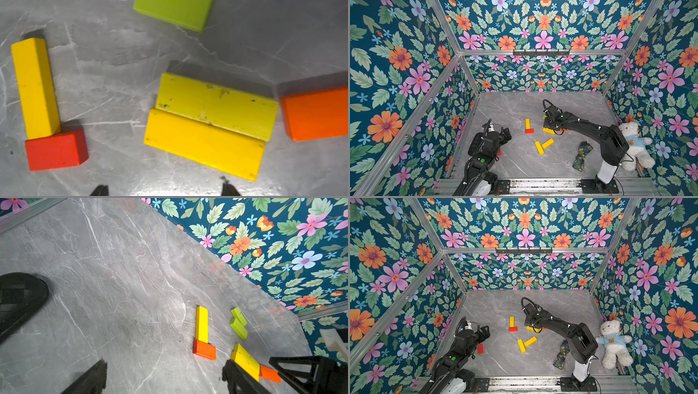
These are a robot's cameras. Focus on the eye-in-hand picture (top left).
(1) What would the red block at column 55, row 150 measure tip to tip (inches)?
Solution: 2.5 inches
